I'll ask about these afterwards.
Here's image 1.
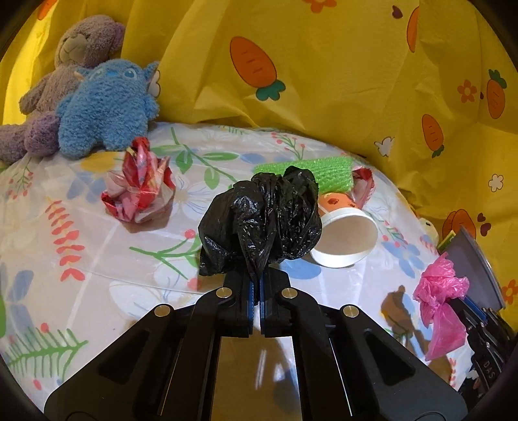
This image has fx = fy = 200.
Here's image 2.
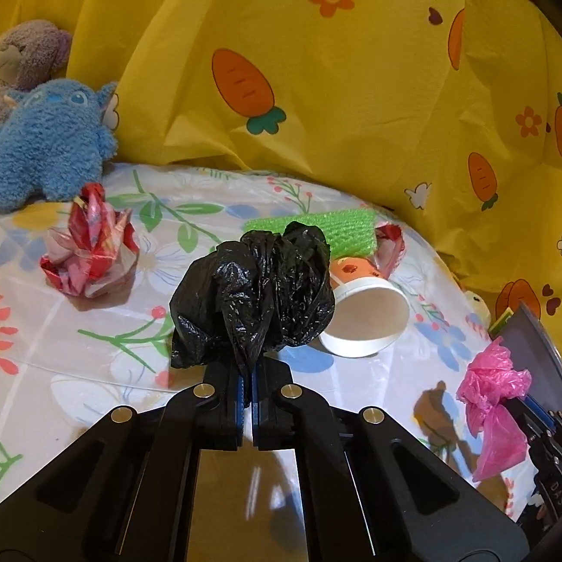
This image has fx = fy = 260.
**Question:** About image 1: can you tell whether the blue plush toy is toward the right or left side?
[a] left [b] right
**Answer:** a

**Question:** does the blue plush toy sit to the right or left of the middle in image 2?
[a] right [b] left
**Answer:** b

